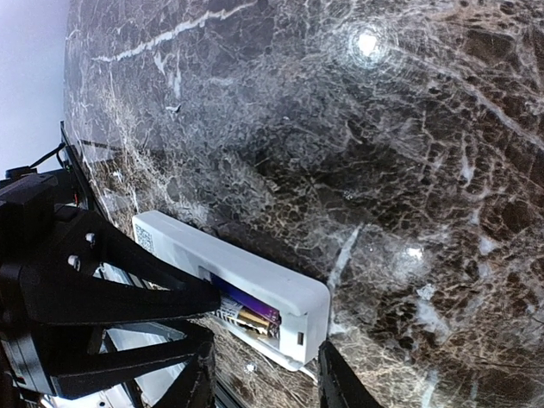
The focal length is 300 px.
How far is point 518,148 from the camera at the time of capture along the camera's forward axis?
5.5 cm

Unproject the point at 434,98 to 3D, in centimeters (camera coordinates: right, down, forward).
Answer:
(4.4, -2.8, 6.8)

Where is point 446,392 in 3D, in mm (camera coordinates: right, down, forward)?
(64, 68, 80)

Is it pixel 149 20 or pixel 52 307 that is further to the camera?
pixel 149 20

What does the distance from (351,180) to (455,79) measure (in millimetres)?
45

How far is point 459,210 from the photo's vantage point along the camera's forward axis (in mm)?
70

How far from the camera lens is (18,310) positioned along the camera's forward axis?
72 millimetres

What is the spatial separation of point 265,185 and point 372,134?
51mm

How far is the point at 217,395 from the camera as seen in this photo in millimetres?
224

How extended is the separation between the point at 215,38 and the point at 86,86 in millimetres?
289

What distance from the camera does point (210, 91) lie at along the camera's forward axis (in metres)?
0.133

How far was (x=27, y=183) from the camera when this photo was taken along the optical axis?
0.319ft

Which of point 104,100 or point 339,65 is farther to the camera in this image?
point 104,100

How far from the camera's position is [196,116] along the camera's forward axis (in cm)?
14.5

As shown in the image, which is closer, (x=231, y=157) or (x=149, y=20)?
(x=231, y=157)

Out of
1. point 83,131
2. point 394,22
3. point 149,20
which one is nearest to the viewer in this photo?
point 394,22

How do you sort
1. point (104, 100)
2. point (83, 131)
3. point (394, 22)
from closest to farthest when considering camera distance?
point (394, 22) < point (104, 100) < point (83, 131)

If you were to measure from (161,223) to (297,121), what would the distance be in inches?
4.36

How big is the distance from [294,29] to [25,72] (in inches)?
24.24

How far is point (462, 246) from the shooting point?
71 millimetres

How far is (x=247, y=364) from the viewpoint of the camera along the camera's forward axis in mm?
169

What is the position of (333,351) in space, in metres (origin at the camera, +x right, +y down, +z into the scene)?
(0.019, 0.045, 0.082)

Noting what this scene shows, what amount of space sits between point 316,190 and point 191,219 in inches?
3.68
